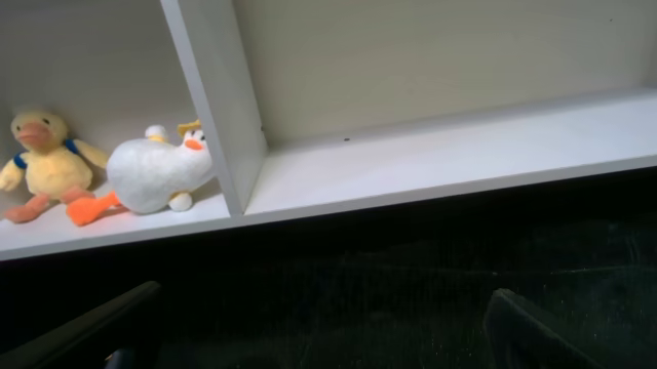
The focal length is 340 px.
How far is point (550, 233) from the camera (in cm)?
35.1
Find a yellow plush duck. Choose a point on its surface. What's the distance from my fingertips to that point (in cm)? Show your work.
Where the fingertips would meet: at (327, 290), depth ~ 9.9 cm
Yellow plush duck: at (41, 154), depth ~ 39.0 cm
Ahead = object depth - fingertip depth = 39.0 - 9.9 = 29.1 cm
Right of the fingertips ~ -33.4 cm
Down from the fingertips ~ -7.0 cm
Straight-line distance = sqrt(ahead**2 + right**2 + down**2) = sqrt(29.1**2 + (-33.4)**2 + (-7.0)**2) = 44.8 cm
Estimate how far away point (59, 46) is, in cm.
39.7
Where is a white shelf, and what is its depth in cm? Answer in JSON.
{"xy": [431, 164], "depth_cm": 34.9}
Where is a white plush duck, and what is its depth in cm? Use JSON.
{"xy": [154, 174], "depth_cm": 32.4}
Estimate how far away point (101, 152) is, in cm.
44.5
